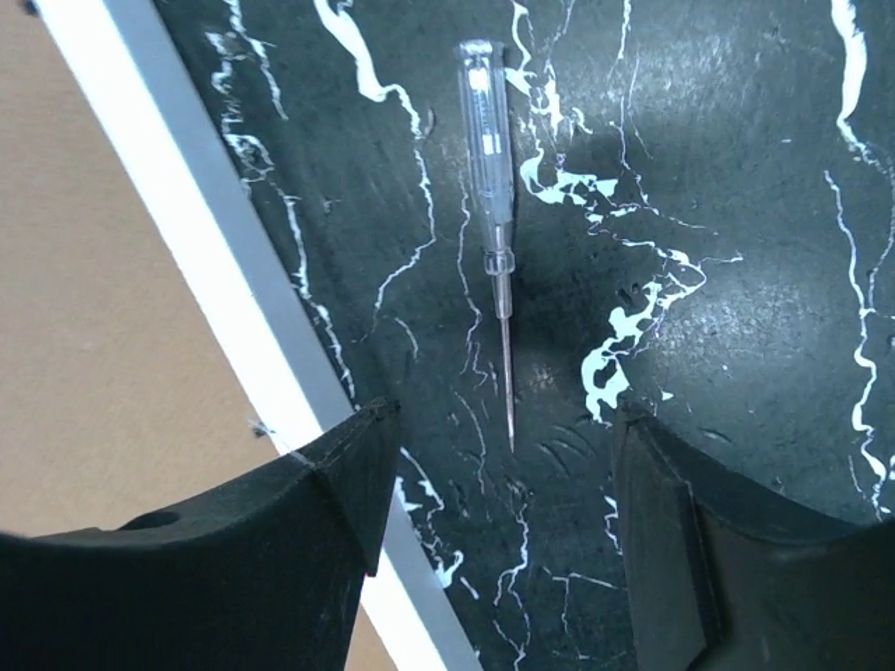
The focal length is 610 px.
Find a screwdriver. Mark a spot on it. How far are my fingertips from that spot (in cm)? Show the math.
Where the fingertips would meet: at (501, 413), depth ≈ 14.9 cm
Screwdriver: at (481, 52), depth ≈ 17.7 cm
Forward = object depth - fingertip depth = 17.7 - 14.9 = 2.8 cm
Right of the fingertips ≈ -0.7 cm
Down from the fingertips ≈ -10.2 cm
Straight-line distance = √(forward² + right² + down²) = √(2.8² + (-0.7)² + (-10.2)²) = 10.6 cm
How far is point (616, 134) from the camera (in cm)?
19.0
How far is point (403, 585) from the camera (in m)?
0.219
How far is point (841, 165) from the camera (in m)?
0.188
